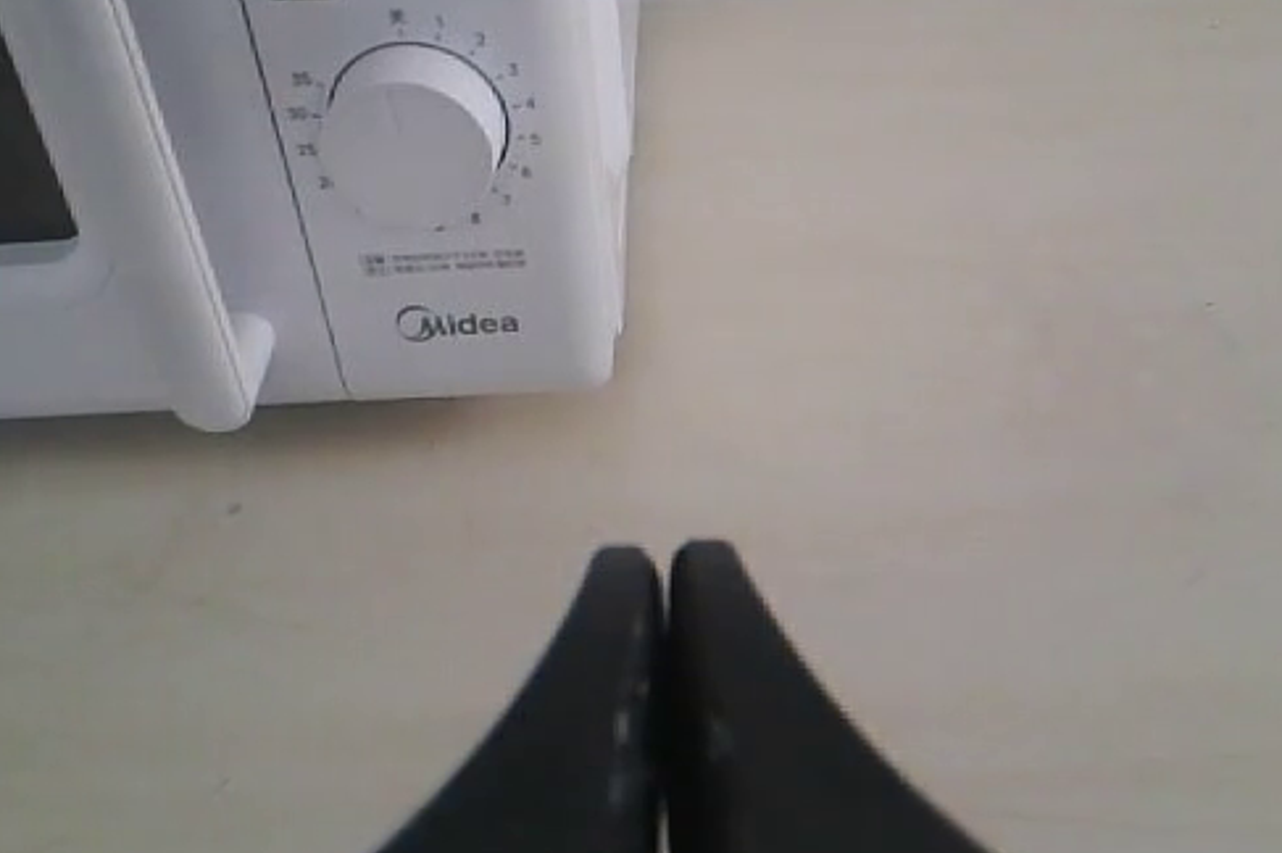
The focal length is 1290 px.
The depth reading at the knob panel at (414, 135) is 0.321 m.
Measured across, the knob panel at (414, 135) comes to 0.046 m.
